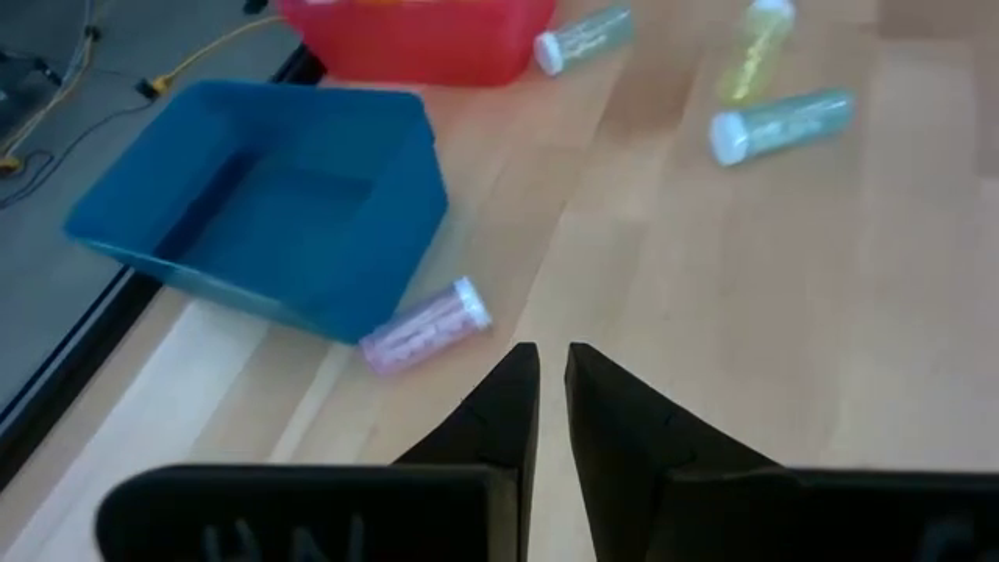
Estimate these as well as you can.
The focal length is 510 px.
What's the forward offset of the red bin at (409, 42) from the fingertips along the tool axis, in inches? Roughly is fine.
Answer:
~11 in.
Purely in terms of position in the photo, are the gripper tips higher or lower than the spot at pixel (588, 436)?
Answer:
Higher.
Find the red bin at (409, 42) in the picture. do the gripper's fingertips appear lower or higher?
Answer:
Lower.
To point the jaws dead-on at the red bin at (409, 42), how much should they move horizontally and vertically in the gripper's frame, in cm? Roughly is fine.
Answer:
8 cm to the left; 9 cm up.
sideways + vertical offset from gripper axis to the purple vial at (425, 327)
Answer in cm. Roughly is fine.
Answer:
5 cm to the left; 4 cm down.
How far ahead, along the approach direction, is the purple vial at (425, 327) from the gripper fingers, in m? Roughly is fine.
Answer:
~0.12 m.
